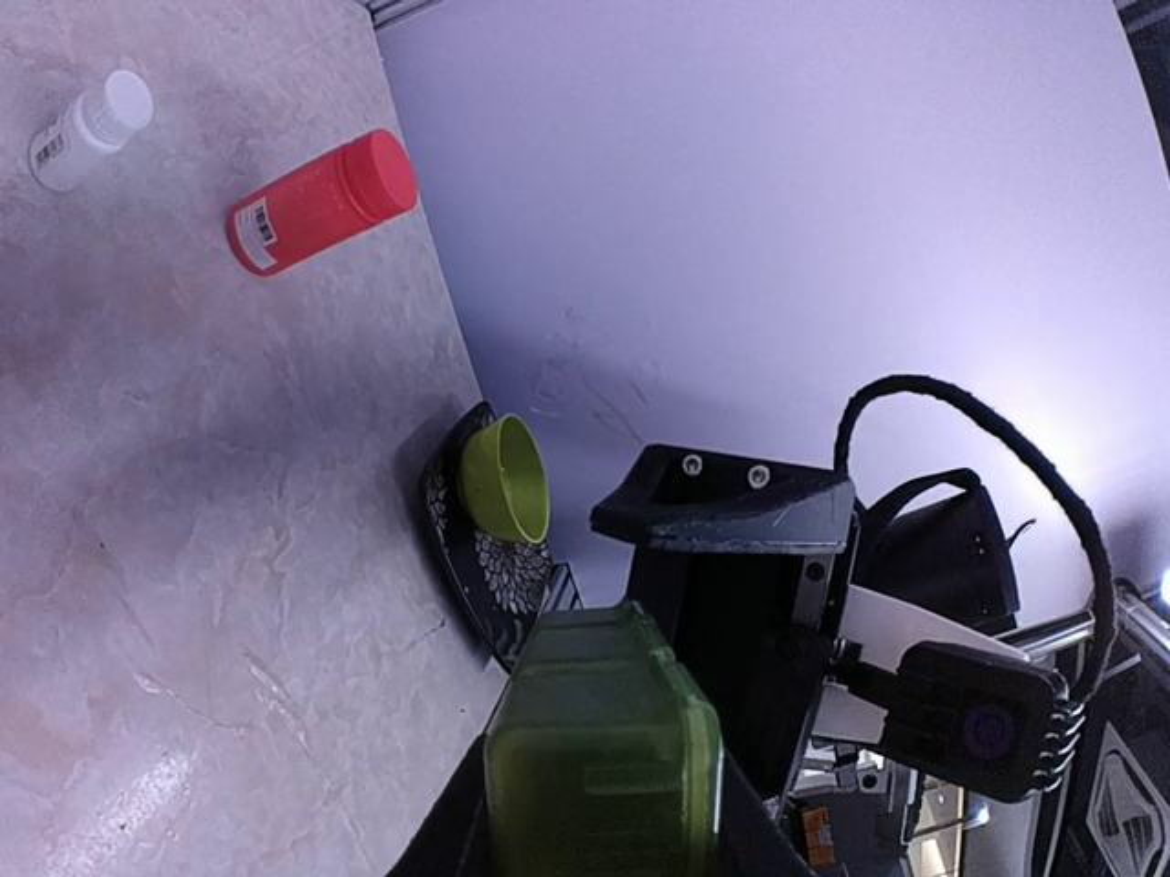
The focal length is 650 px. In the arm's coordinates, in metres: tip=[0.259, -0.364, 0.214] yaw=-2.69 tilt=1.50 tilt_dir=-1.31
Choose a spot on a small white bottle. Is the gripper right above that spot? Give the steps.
Small white bottle: at (112, 110)
Where the gripper would land: (17, 763)
Error right in the image ≈ -0.149 m (as if seen from straight overhead; perspective puts the point's pixel right of the landing spot)
Error up in the image ≈ 0.182 m
Image right, in the arm's axes = (cos(yaw), sin(yaw)) = (cos(-2.69), sin(-2.69)) = (-0.900, -0.436)
Image up, in the arm's axes = (-sin(yaw), cos(yaw)) = (0.436, -0.900)
Move = error right * image right + error up * image up = -0.149 * (-0.900, -0.436) + 0.182 * (0.436, -0.900) = (0.213, -0.099) m
Target = tip + move = (0.259, -0.364) + (0.213, -0.099) = (0.472, -0.463) m
Distance to move = sqrt(0.213^2 + (-0.099)^2) = 0.235 m
Lined up (within 0.02 m)? 0.235 >= 0.02, so no
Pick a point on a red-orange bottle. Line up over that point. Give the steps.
Red-orange bottle: at (359, 183)
Where the gripper would land: (17, 763)
Error right in the image ≈ -0.058 m (as if seen from straight overhead; perspective puts the point's pixel right of the landing spot)
Error up in the image ≈ 0.284 m
Image right, in the arm's axes = (cos(yaw), sin(yaw)) = (cos(-2.69), sin(-2.69)) = (-0.900, -0.436)
Image up, in the arm's axes = (-sin(yaw), cos(yaw)) = (0.436, -0.900)
Move = error right * image right + error up * image up = -0.058 * (-0.900, -0.436) + 0.284 * (0.436, -0.900) = (0.176, -0.230) m
Target = tip + move = (0.259, -0.364) + (0.176, -0.230) = (0.435, -0.594) m
Distance to move = sqrt(0.176^2 + (-0.230)^2) = 0.290 m
Lined up before the move (within 0.02 m)? 0.290 >= 0.02, so no
